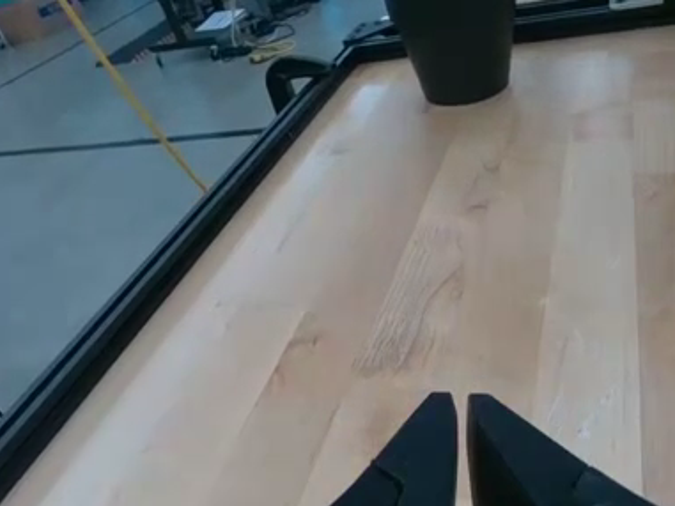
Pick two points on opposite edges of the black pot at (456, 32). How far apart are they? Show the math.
Actual size ~ 8.9 cm
Edges: (408, 52), (509, 52)
Apparent size = 509 - 408 = 101 px
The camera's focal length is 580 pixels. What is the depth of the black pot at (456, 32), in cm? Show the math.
Distance from the camera = focal length * actual size / apparent size = 580 * 8.9 / 101 = 51.1 cm
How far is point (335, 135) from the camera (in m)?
0.531
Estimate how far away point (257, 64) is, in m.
3.449
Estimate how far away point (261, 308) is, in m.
0.363
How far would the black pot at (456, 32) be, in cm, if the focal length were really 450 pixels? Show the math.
Distance from the camera = focal length * actual size / apparent size = 450 * 8.9 / 101 = 39.7 cm
